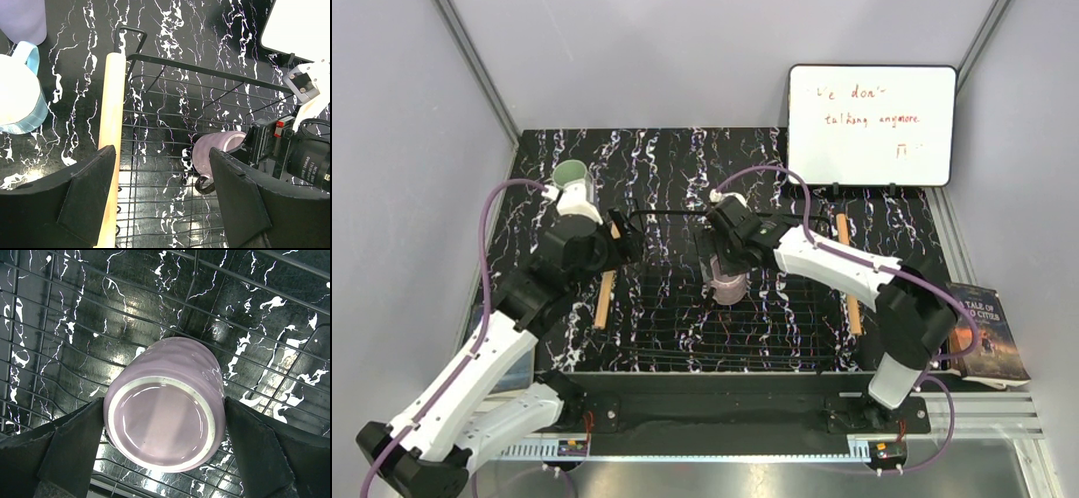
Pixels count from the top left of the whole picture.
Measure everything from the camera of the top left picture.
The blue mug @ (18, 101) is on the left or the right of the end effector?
Left.
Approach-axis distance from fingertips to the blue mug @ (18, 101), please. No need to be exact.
Roughly 8 centimetres.
